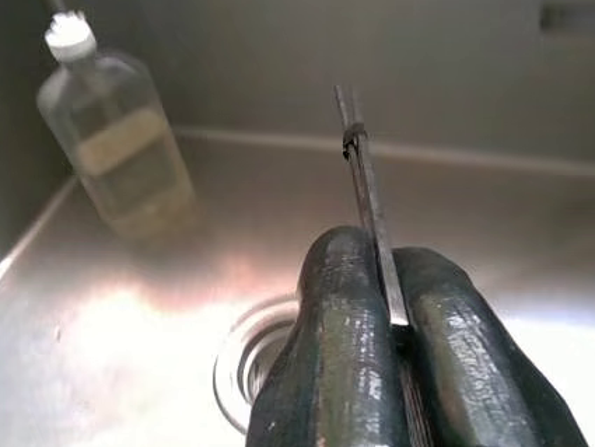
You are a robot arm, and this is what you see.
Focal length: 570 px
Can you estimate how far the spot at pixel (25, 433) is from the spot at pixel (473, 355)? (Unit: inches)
~14.6 in.

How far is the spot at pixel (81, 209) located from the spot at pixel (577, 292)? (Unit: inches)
~15.2 in.

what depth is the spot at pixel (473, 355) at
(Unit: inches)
~2.5 in.

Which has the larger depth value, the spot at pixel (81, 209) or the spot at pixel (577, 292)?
The spot at pixel (81, 209).

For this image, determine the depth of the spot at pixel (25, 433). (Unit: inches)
~13.9 in.

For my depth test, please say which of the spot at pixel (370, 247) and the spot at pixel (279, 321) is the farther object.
The spot at pixel (279, 321).

